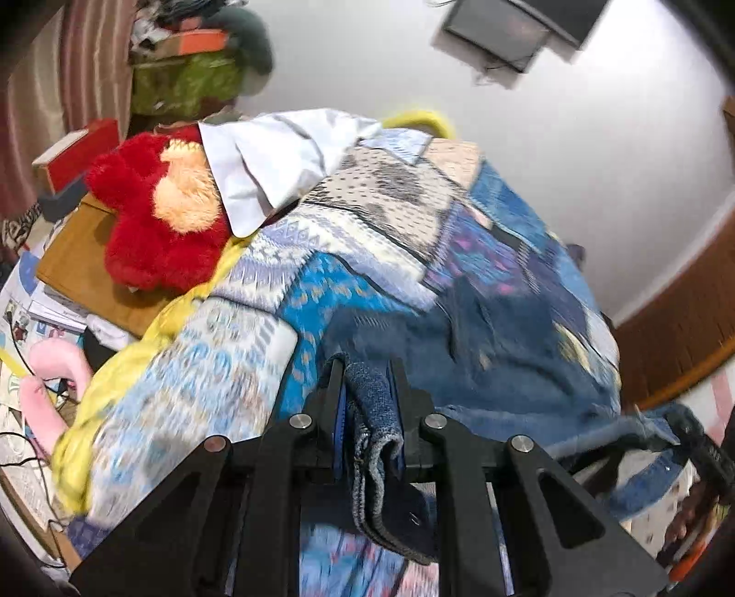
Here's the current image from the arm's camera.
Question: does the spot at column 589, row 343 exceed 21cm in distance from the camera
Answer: yes

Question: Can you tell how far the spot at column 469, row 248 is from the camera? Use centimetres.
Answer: Measured from the camera, the spot at column 469, row 248 is 52.2cm away.

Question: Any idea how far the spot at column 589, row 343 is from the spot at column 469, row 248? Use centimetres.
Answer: Measured point to point, the spot at column 589, row 343 and the spot at column 469, row 248 are 33.6cm apart.

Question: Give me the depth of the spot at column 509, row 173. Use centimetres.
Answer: In this image, the depth of the spot at column 509, row 173 is roughly 126.4cm.

